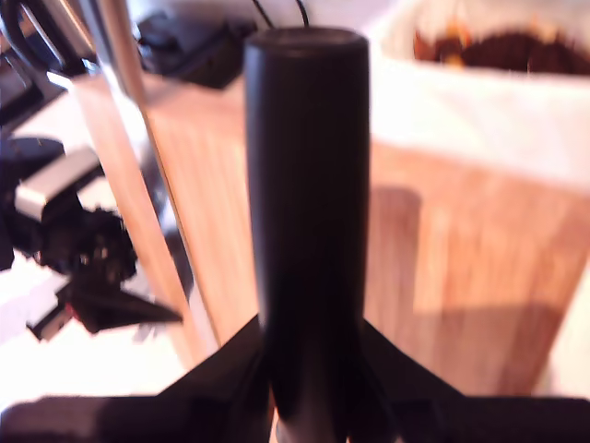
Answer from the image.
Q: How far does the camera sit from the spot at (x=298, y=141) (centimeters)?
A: 6.3 cm.
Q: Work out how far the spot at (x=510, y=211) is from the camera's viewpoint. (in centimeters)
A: 11.1 cm.
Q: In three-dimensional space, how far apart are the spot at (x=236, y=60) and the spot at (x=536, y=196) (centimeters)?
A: 67.8 cm.
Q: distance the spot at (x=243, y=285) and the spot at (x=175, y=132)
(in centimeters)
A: 8.7 cm.
